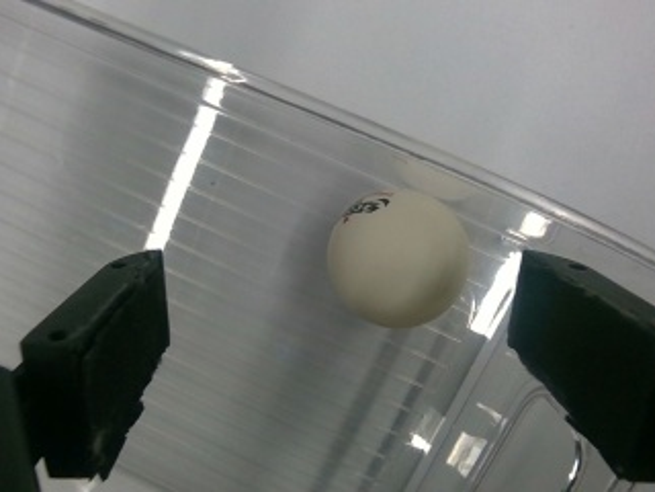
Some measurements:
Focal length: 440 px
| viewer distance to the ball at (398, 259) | 12 cm. |
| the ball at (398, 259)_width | 4 cm. |
